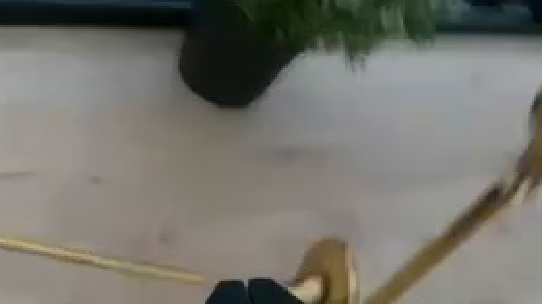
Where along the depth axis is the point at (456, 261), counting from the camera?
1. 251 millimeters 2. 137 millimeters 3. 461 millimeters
3
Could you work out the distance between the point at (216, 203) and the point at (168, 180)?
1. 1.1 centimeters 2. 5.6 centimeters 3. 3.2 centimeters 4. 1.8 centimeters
3
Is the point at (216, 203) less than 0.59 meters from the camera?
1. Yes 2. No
1
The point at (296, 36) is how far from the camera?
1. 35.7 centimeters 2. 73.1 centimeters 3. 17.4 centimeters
1
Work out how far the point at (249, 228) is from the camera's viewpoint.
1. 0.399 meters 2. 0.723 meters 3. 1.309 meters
1
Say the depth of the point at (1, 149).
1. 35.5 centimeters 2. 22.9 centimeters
1
